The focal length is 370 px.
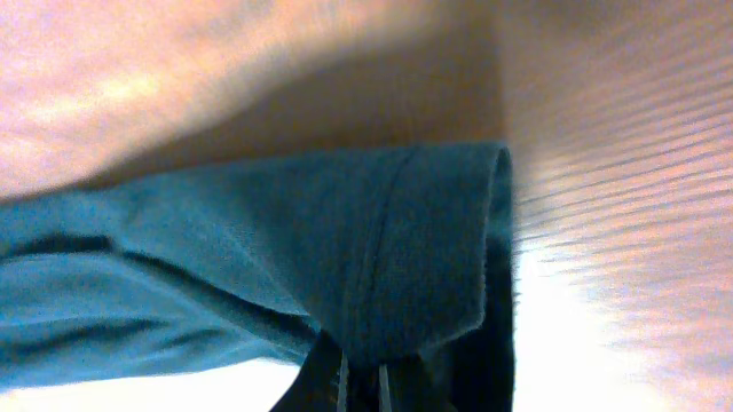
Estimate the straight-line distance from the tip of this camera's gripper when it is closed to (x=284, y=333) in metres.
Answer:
0.107

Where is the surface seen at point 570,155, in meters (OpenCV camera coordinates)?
(0.077, -0.018, 0.136)

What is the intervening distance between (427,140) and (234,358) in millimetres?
163

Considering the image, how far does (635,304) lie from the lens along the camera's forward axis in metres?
0.146

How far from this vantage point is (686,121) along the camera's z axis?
0.124 metres

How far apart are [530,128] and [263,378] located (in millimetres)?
188

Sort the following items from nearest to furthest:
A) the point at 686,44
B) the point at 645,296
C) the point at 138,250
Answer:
the point at 686,44 < the point at 645,296 < the point at 138,250

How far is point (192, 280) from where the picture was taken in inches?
7.75

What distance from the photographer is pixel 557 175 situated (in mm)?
140

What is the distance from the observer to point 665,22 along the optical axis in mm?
118

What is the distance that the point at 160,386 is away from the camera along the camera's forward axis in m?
0.238

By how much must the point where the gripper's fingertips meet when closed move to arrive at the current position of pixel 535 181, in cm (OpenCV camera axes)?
(6.6, -4.4, 4.8)

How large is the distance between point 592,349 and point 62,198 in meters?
0.283

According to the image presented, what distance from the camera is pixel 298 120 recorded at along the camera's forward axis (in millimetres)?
161

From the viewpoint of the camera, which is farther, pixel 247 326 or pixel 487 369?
pixel 247 326

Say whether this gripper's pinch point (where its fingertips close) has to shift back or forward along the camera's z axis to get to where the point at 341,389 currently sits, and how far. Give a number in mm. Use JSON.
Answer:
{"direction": "back", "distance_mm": 37}

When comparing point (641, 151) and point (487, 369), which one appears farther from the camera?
point (487, 369)

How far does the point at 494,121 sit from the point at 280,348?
0.154 m

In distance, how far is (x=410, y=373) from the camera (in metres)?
0.063

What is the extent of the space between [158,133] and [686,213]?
226mm

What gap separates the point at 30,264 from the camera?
226 millimetres

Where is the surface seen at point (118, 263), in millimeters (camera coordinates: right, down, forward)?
(-135, 33, 204)

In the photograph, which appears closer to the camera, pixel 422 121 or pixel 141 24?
pixel 422 121

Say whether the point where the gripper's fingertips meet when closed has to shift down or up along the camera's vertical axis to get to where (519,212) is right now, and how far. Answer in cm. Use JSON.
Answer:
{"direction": "up", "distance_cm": 3.2}

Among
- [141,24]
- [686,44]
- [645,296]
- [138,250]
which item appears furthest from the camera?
[138,250]

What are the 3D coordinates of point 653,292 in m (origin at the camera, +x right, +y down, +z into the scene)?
(0.113, 0.034, 0.143)

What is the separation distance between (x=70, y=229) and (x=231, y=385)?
0.431ft
